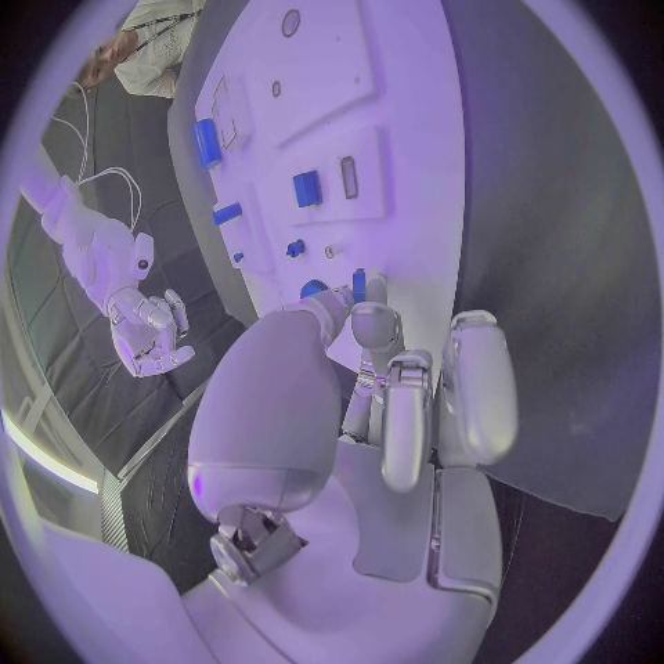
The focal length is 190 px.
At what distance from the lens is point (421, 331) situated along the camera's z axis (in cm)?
15.2

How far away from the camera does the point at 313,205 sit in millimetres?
152

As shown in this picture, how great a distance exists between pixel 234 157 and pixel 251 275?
186 mm

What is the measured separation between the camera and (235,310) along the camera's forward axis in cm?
59.0

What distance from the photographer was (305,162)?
0.133 metres

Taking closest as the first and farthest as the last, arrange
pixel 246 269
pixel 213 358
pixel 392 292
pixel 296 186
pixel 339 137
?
pixel 339 137 < pixel 296 186 < pixel 392 292 < pixel 246 269 < pixel 213 358

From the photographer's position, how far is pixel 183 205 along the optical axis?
73.4cm

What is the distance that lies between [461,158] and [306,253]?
6.49 inches

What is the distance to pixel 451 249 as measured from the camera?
10.5 centimetres

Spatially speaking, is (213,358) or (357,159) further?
(213,358)

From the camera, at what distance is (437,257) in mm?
114

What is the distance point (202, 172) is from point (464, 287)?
0.483 m

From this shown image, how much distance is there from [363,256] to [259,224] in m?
0.156

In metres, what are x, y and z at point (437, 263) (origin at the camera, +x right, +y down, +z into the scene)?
(0.072, -0.040, 0.116)

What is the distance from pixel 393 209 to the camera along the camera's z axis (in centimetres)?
11.8

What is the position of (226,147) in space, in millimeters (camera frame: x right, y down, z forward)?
(-130, -179, 160)
